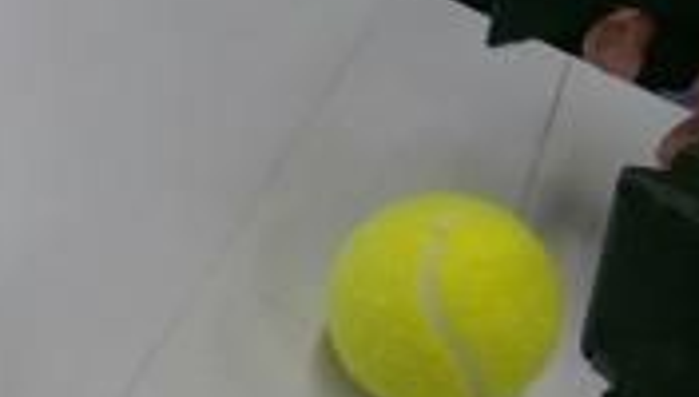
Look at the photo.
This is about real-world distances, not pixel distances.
- Say how far pixel (244, 391) is from pixel (625, 271). Tell me briefly.
- Roughly 17.5 cm.
- Give me the depth of pixel (311, 105). Tell me briefly.
- About 37.0 cm.
- Determine the distance from pixel (331, 248) to pixel (550, 327). Tell me briefly.
- approx 9.2 cm
- Which object has the greater depth, pixel (244, 391) or pixel (697, 363)? Answer in a sentence.
- Pixel (244, 391) is further.
- So how far is pixel (697, 363) from pixel (430, 69)? Answer in a sentence.
- It's about 34.2 cm.
